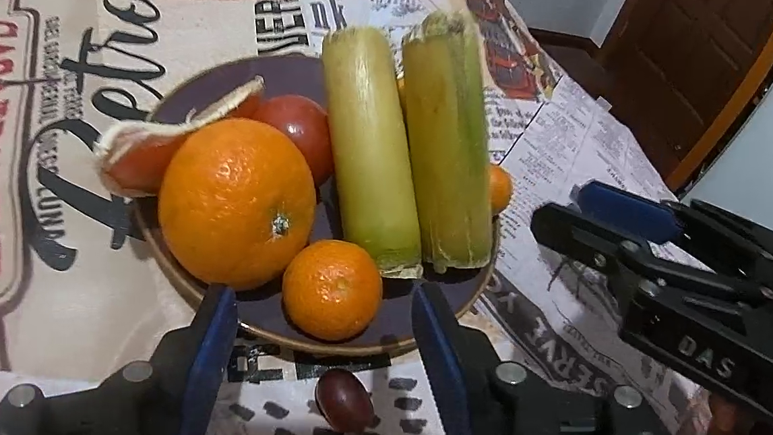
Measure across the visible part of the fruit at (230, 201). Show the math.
True span ~ 5.7 cm
Edges: (161, 184), (312, 222)
Apparent span = sqrt((312 - 161)**2 + (222 - 184)**2) = 156 px
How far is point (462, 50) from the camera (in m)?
0.153
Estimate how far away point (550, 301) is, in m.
0.208
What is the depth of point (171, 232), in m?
0.137
